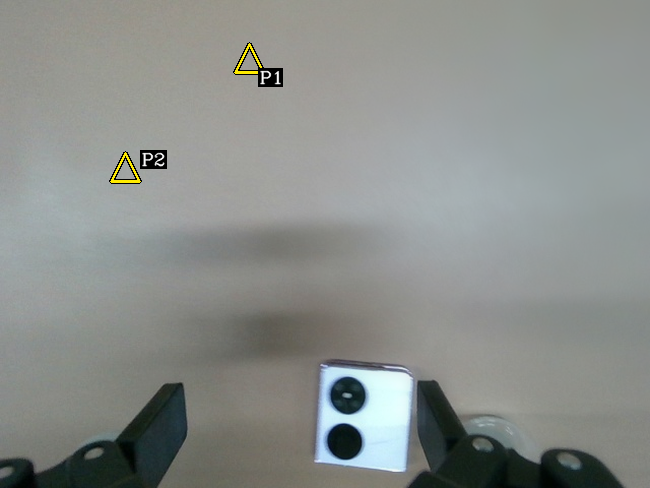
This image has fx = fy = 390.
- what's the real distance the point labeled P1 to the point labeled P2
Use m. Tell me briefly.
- Around 0.139 m, point to point.
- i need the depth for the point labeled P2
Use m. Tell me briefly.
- Looks like 0.333 m.
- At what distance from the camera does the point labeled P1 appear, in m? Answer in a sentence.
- It's about 0.317 m away.
